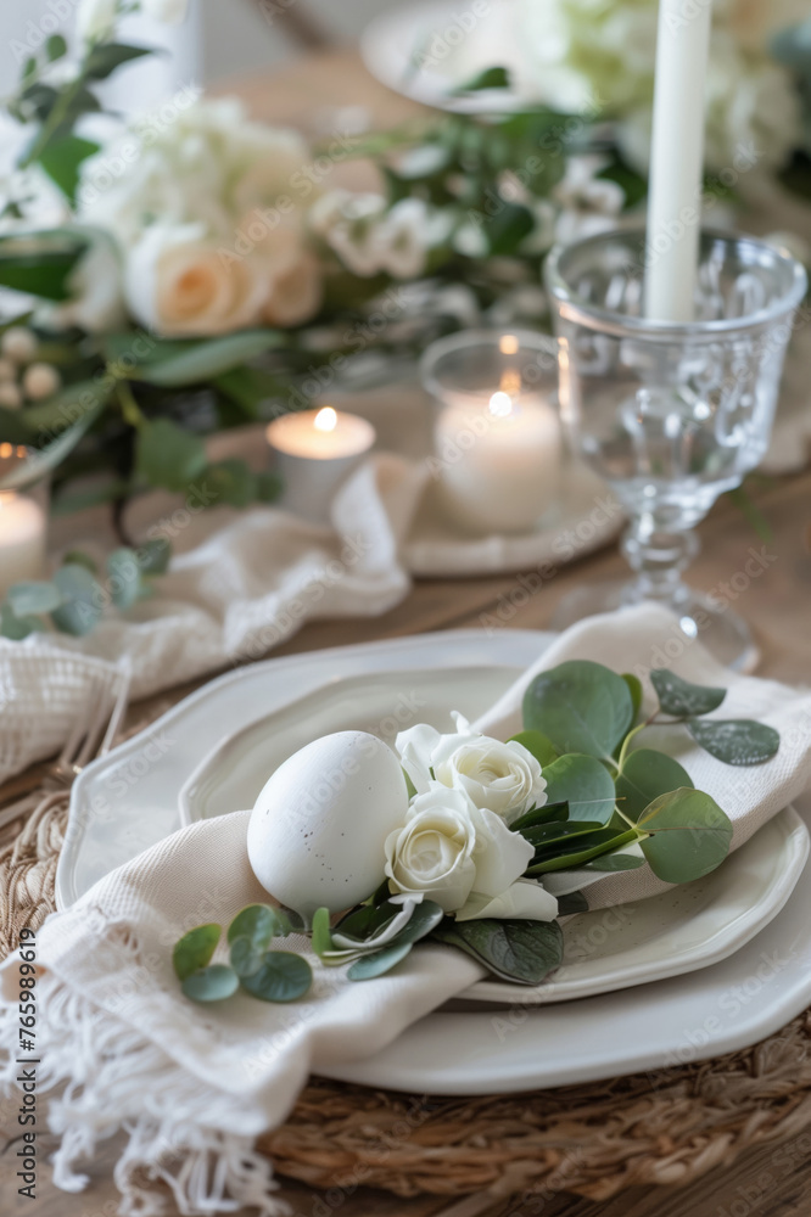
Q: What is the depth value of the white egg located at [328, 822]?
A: The depth is 55.3 cm.
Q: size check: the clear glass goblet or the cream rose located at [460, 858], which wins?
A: Going with the clear glass goblet.
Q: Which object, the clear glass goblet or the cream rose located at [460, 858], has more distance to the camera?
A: That's the clear glass goblet.
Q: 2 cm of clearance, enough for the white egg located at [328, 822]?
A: Nope.
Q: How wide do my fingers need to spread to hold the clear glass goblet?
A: The clear glass goblet: about 8.3 cm.
